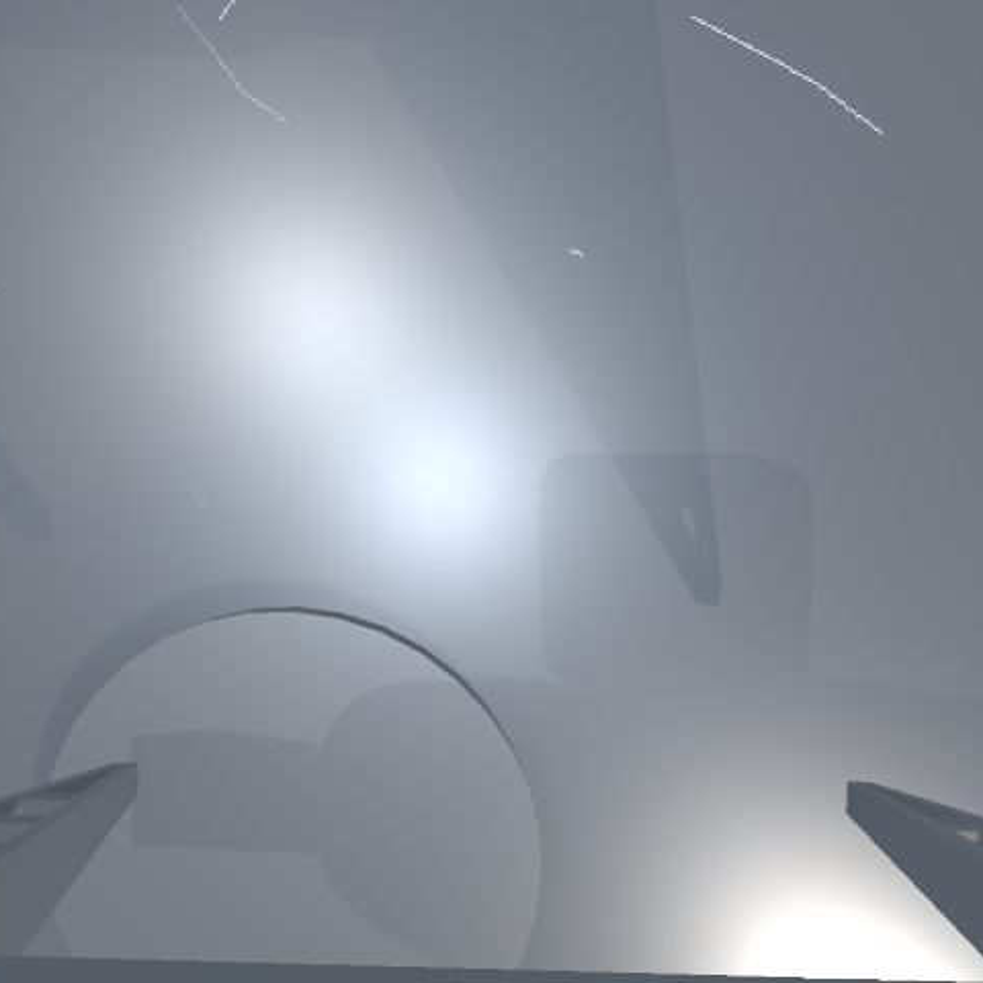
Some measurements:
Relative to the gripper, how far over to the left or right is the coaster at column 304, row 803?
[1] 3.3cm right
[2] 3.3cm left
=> [2] 3.3cm left
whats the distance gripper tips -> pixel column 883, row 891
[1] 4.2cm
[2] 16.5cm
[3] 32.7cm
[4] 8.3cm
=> [4] 8.3cm
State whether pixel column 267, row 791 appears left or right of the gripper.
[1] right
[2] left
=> [2] left
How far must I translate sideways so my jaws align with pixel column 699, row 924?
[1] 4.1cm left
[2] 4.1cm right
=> [2] 4.1cm right
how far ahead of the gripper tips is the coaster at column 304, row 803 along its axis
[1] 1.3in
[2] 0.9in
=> [2] 0.9in
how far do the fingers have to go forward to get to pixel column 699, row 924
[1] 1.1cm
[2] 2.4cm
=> [2] 2.4cm
